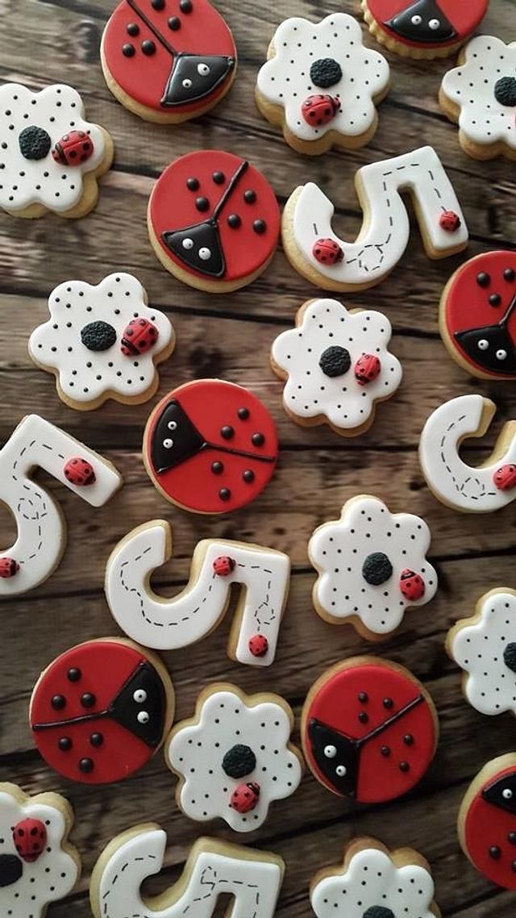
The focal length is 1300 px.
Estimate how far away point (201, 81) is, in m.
0.602
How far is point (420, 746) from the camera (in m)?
0.612
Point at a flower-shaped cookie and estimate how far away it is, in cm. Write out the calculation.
Location: (235, 757)
Edge pixels: (213, 818), (253, 695)
Apparent size = √((253 − 213)² + (818 − 695)²) = 129 px
Real size ≈ 5.9 cm
Depth = focal length × real size / apparent size = 1300 × 5.9 / 129 = 59.5 cm
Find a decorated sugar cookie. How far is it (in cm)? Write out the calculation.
Location: (377, 222)
Edge pixels: (288, 255), (455, 193)
Apparent size = √((455 − 288)² + (255 − 193)²) = 178 px
Real size ≈ 8.5 cm
Depth = focal length × real size / apparent size = 1300 × 8.5 / 178 = 62.1 cm
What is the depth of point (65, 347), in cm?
58.4
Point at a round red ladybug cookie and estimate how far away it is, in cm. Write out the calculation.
Location: (101, 710)
Edge pixels: (52, 766), (152, 654)
Apparent size = √((152 − 52)² + (766 − 654)²) = 150 px
Real size ≈ 6.7 cm
Depth = focal length × real size / apparent size = 1300 × 6.7 / 150 = 58.1 cm
